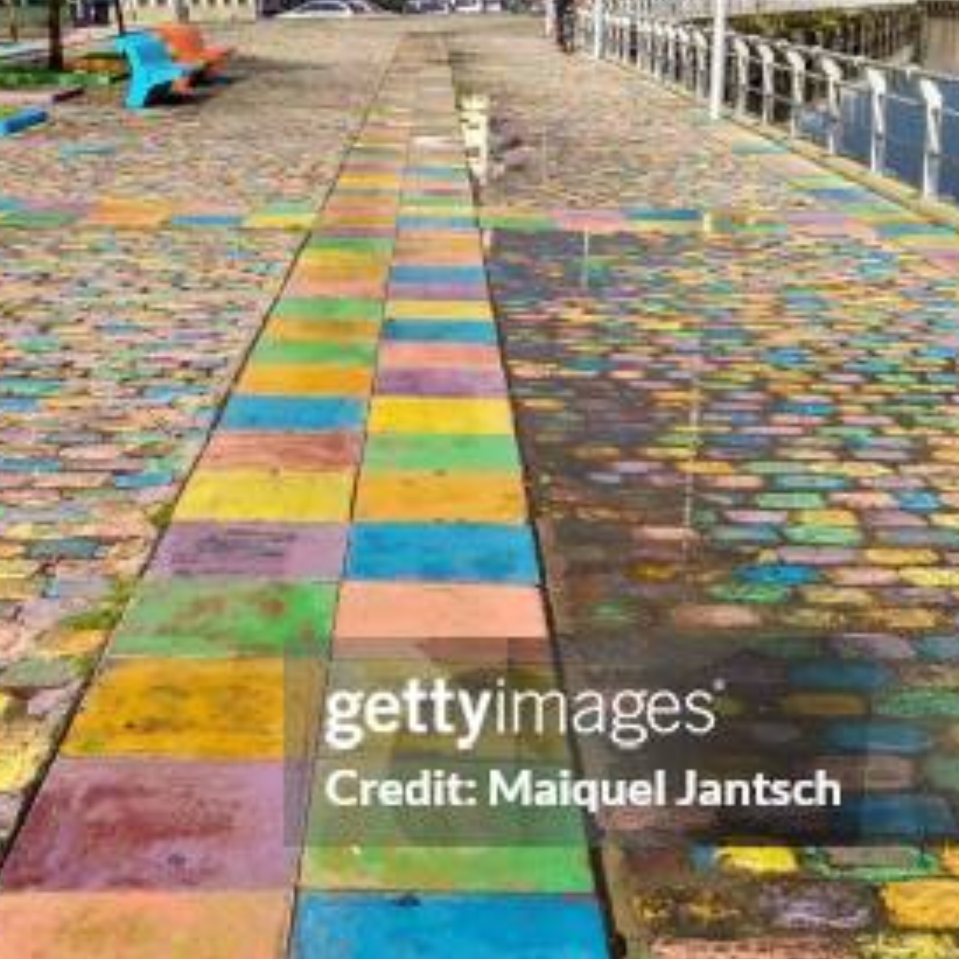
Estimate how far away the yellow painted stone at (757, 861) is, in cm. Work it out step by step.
Endpoints: (718, 861), (798, 861)
Real size ≈ 15.8 cm
Size in pixels = 798 - 718 = 80 px
Focal length ≈ 1780 px
Depth = focal length * real size / size in pixels = 1780 * 15.8 / 80 = 351.6 cm
